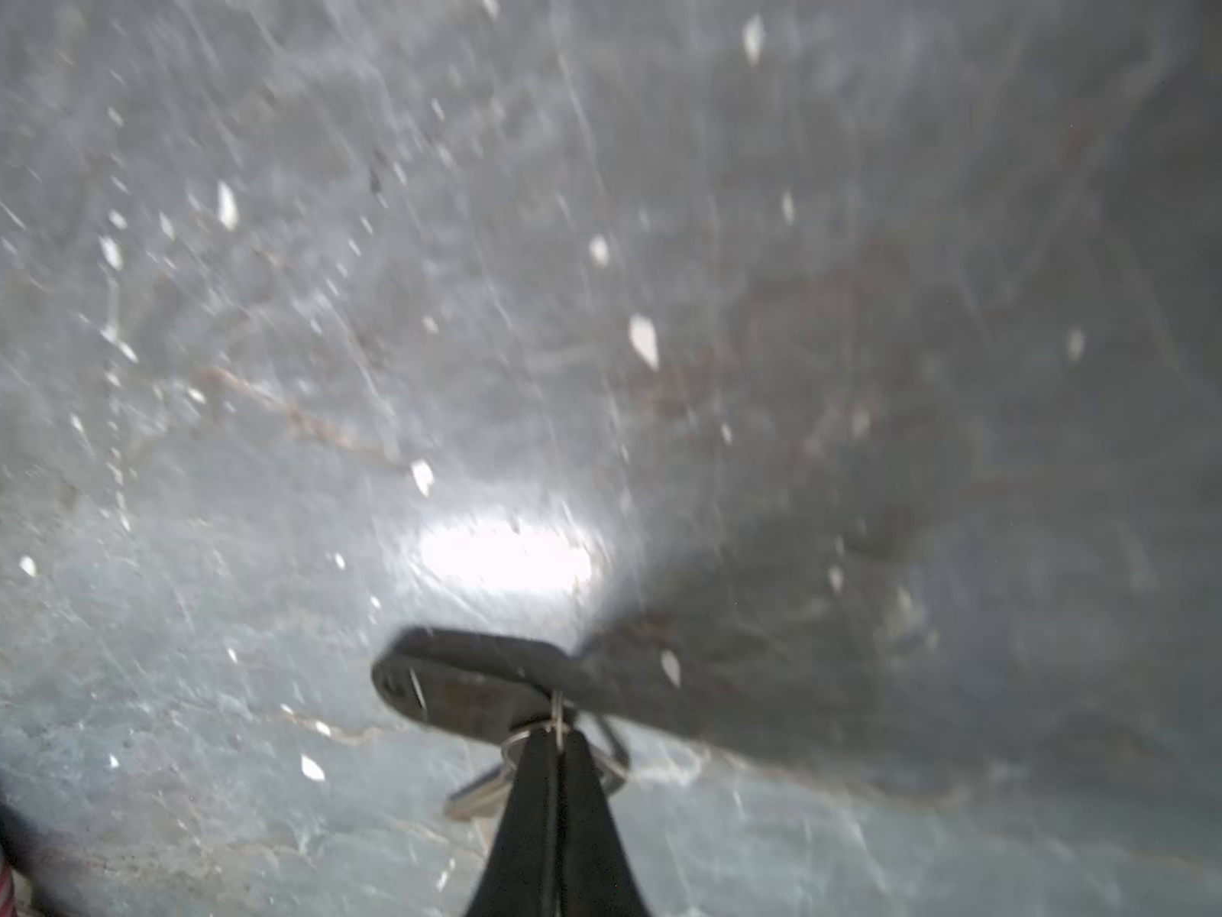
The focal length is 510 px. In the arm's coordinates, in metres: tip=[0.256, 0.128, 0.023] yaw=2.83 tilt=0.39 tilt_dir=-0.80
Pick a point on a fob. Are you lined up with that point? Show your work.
Fob: pixel (463, 686)
Going straight down, the gripper lands at: (576, 702)
Error right in the picture ≈ -0.026 m
Error up in the picture ≈ -0.003 m
Picture right, in the arm's axes = (cos(yaw), sin(yaw)) = (cos(2.83), sin(2.83)) = (-0.952, 0.307)
Picture up, in the arm's axes = (-sin(yaw), cos(yaw)) = (-0.307, -0.952)
Move = error right × picture right + error up × picture up = -0.026 × (-0.952, 0.307) + (-0.003) × (-0.307, -0.952) = (0.026, -0.005) m
Target = tip + move = (0.256, 0.128) + (0.026, -0.005) = (0.282, 0.123) m
Length of the move = √(0.026² + (-0.005)²) = 0.026 m
Lined up (within 0.02 m)? 0.026 ≥ 0.02, so no
